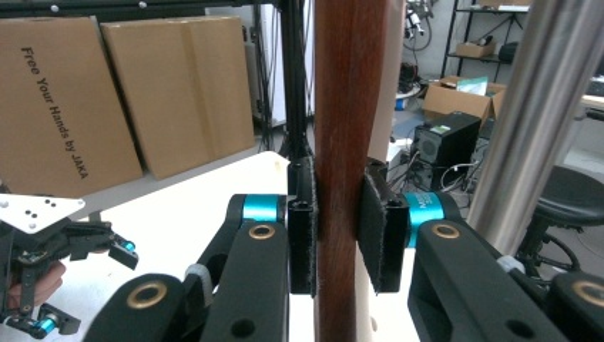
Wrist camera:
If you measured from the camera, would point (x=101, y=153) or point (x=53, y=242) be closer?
point (x=53, y=242)

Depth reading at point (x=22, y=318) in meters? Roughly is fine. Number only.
0.3

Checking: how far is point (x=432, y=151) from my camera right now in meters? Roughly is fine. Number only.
1.6

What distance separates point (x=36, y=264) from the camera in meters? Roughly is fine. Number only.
0.3

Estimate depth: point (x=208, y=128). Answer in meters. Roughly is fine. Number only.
2.1

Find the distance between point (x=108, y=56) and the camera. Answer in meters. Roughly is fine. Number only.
1.7

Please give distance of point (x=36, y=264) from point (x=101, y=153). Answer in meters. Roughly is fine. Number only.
1.7

